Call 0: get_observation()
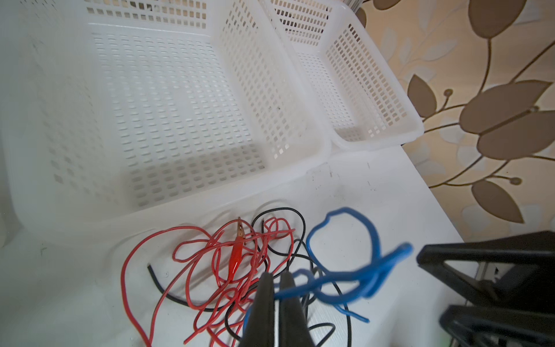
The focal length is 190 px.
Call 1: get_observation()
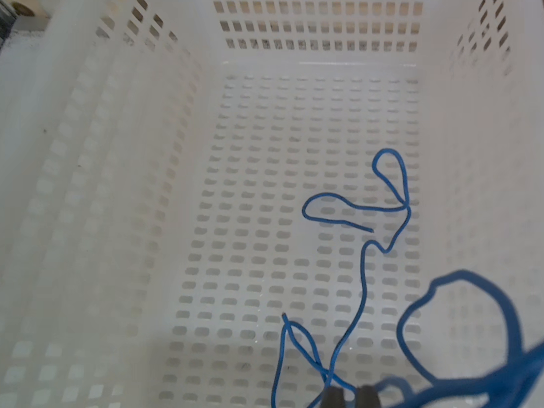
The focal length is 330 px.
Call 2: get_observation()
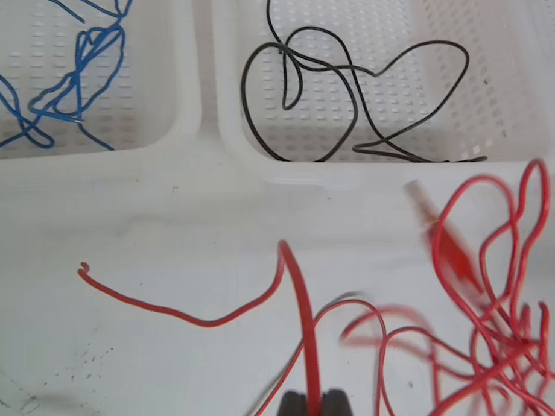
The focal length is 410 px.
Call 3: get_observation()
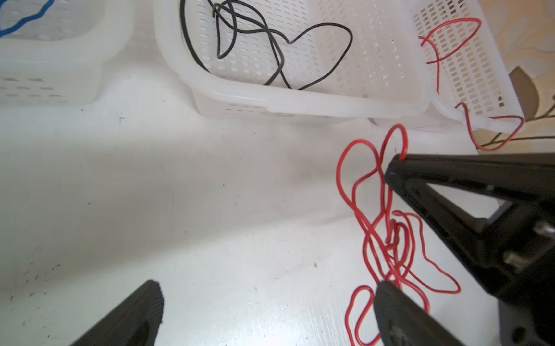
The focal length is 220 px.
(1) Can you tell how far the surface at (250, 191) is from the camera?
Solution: 9.1 in, roughly.
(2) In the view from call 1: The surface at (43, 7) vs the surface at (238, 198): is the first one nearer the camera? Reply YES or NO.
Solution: NO
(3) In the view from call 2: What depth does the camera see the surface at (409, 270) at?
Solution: It's roughly 13.6 in from the lens.
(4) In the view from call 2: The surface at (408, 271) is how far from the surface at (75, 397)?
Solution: approx 10.3 in
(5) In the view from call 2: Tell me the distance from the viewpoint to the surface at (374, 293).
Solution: Estimated at 13.2 in.
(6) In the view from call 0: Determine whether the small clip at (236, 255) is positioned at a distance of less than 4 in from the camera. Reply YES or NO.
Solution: NO
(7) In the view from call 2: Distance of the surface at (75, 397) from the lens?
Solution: Somewhere near 11.1 in.
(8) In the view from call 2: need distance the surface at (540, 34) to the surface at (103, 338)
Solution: I get 16.0 in.
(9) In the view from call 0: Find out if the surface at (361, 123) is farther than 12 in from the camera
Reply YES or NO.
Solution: YES
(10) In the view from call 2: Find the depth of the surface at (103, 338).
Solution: Approximately 11.6 in.
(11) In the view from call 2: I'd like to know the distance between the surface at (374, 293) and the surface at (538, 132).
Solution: Close to 7.0 in.
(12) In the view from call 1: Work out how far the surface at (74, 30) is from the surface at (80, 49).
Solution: Close to 0.4 in.
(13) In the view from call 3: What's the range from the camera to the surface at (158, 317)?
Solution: I'd say 3.6 in.
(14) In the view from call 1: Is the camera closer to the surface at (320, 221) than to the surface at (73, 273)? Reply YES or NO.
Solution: NO
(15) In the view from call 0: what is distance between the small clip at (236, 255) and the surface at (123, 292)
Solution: Around 4.2 in, point to point.
